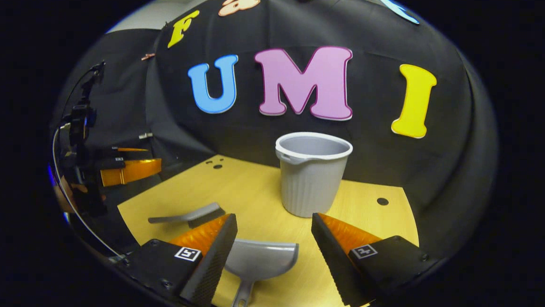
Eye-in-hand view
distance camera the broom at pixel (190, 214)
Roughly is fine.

374 millimetres

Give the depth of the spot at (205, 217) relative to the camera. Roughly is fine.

398 millimetres

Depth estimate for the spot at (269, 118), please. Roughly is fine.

598 millimetres

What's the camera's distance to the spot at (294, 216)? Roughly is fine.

451 millimetres

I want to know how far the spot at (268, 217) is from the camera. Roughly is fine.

450 millimetres

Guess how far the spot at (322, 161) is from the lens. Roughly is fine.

331 millimetres

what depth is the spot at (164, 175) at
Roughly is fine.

807 millimetres

